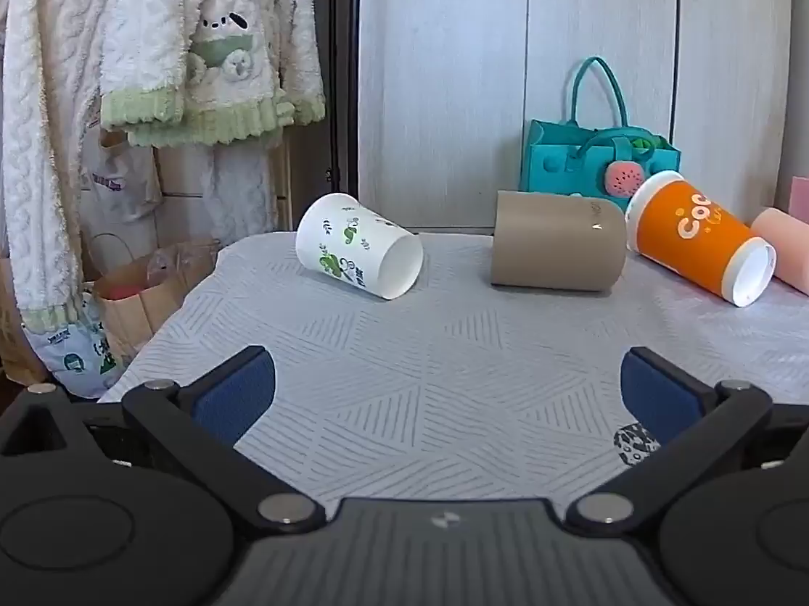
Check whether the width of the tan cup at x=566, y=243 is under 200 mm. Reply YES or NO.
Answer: YES
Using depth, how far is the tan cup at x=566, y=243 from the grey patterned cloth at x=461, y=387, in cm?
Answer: 15.5 cm
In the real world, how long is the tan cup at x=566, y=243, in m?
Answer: 0.103 m
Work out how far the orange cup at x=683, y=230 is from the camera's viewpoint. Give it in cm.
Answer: 43.9 cm
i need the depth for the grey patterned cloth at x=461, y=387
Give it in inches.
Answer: 11.7 in
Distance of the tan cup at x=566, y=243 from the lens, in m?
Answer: 0.403 m
